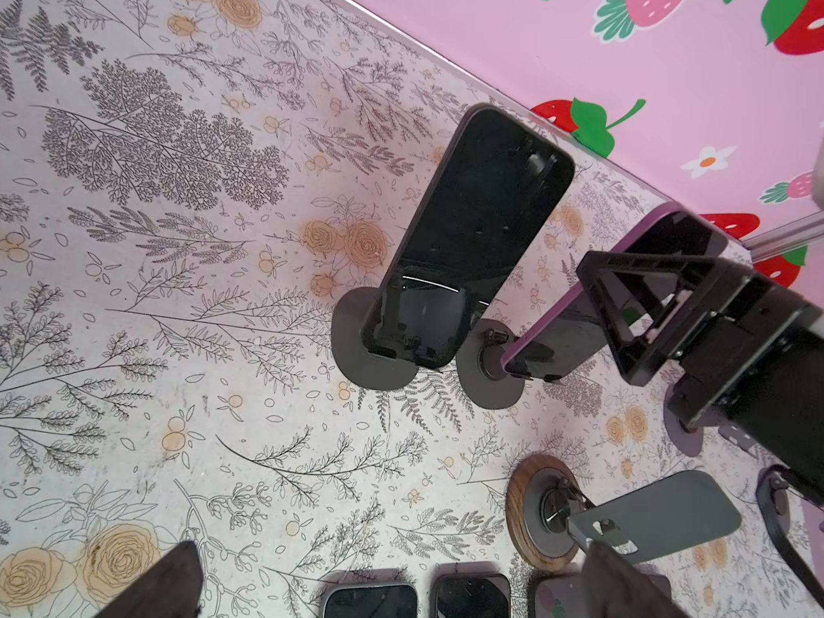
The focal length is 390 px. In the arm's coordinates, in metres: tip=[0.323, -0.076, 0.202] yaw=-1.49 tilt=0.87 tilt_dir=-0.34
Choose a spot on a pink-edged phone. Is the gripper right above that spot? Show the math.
Pink-edged phone: at (552, 345)
Where the gripper would land: (263, 505)
Gap right in the picture: about 0.195 m
Gap up in the picture: about 0.108 m
Picture right, in the arm's axes = (cos(yaw), sin(yaw)) = (cos(-1.49), sin(-1.49)) = (0.081, -0.997)
Picture up, in the arm's axes = (-sin(yaw), cos(yaw)) = (0.997, 0.081)
Move = gap right * picture right + gap up * picture up = 0.195 * (0.081, -0.997) + 0.108 * (0.997, 0.081) = (0.123, -0.186) m
New position = tip + move = (0.323, -0.076) + (0.123, -0.186) = (0.446, -0.262) m
Distance to move = sqrt(0.123^2 + (-0.186)^2) = 0.223 m
Lined up (within 0.02 m)? 0.223 >= 0.02, so no
